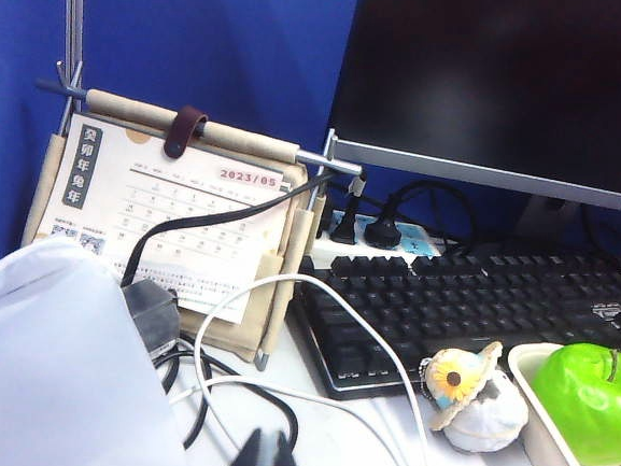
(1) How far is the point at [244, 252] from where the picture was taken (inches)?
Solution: 13.7 in
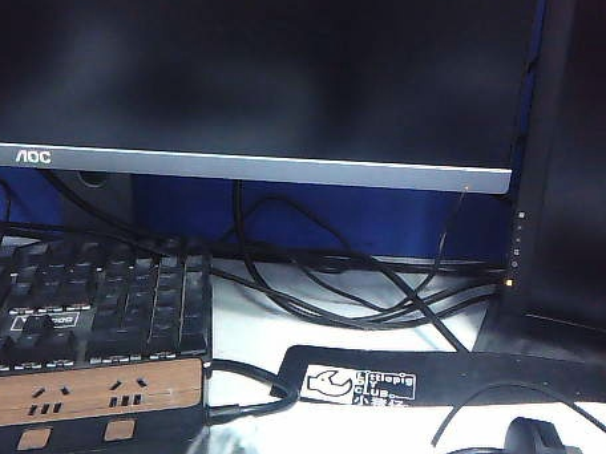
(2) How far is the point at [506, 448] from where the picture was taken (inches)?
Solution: 12.6 in
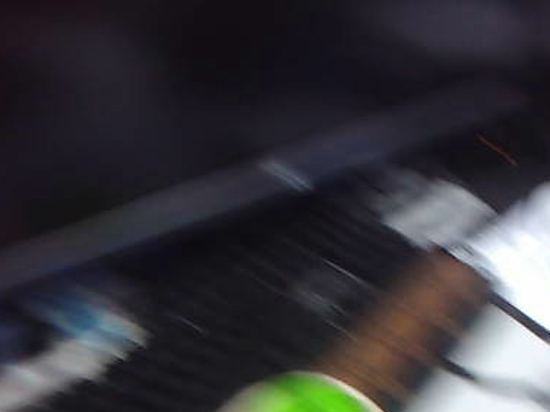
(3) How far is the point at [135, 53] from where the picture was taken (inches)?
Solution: 17.4 in
